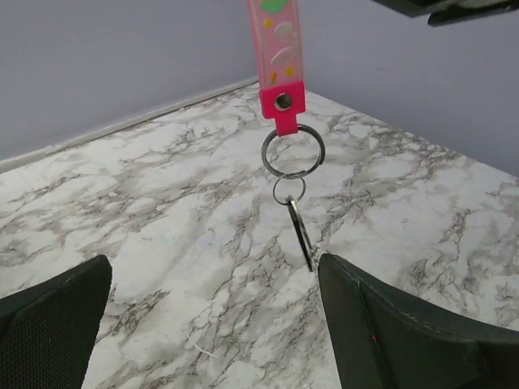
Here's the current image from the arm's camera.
Along the camera's viewing axis, the bright pink strap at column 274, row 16 is 13.0 centimetres out.
To bring the tool in line with the bright pink strap, nudge it right.
